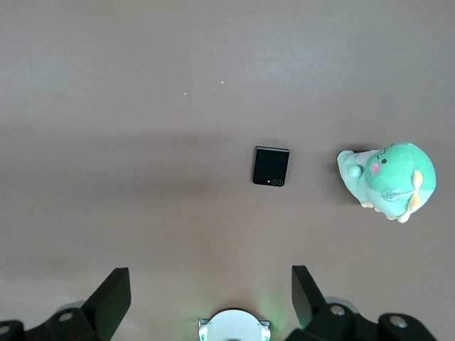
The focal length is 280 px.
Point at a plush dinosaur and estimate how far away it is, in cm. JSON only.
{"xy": [391, 179], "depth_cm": 43.6}
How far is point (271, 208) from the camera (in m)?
0.64
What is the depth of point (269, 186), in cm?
62.0
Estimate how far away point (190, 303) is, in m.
0.72
